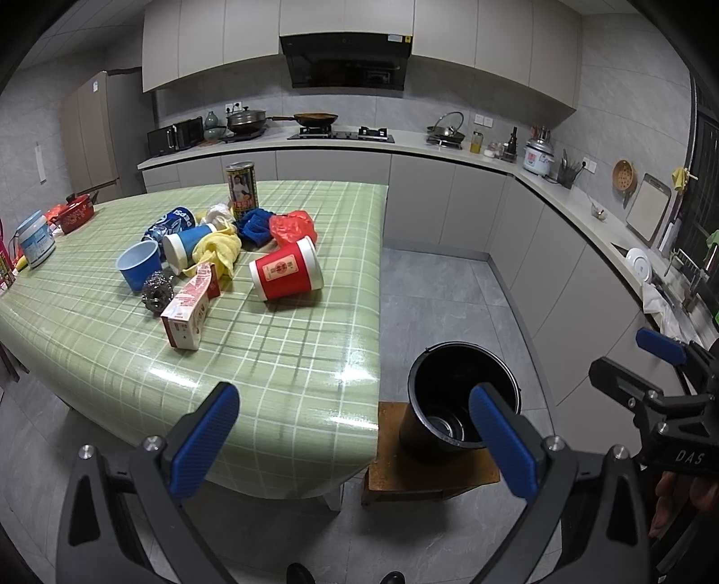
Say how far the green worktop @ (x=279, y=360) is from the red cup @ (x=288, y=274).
10 cm
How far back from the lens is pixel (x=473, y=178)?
158 cm
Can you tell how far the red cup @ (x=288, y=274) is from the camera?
31 cm
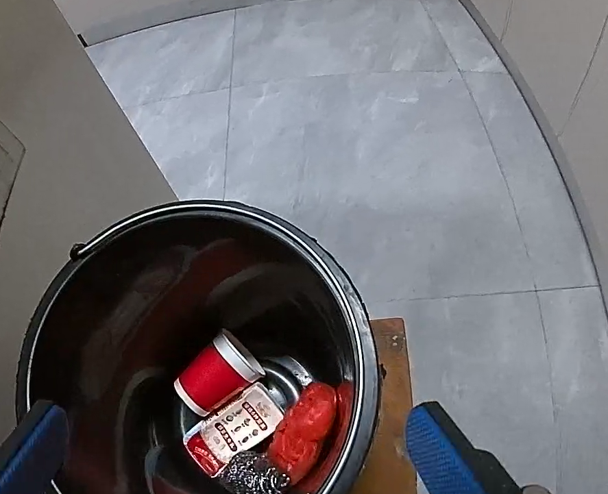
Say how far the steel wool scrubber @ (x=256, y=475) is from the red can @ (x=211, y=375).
11 cm
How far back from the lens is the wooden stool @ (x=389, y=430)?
43 cm
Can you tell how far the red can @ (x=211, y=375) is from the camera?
42 cm
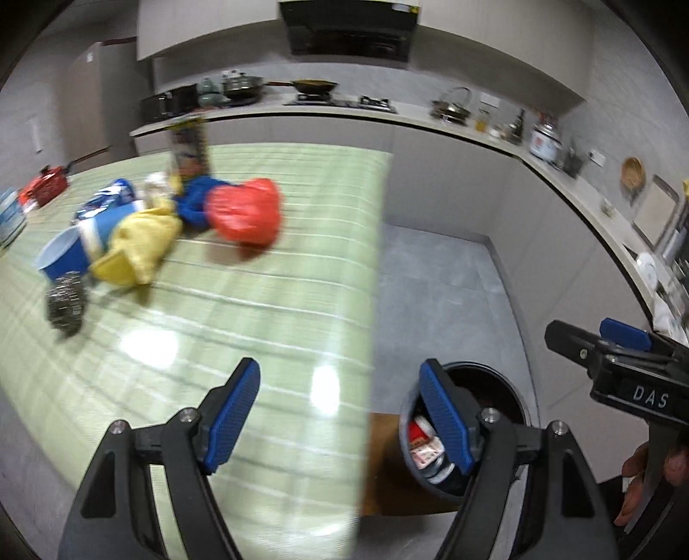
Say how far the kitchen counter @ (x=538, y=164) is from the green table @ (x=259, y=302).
171 cm
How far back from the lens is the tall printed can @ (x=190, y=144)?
25 cm
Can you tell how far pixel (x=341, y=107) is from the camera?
128 cm
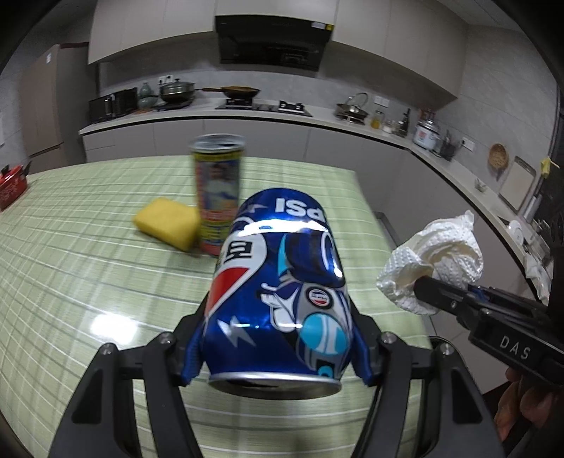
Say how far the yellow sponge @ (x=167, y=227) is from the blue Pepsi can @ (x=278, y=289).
21 cm
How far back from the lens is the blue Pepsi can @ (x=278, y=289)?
7 cm
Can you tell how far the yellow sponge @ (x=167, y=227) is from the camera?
24 cm
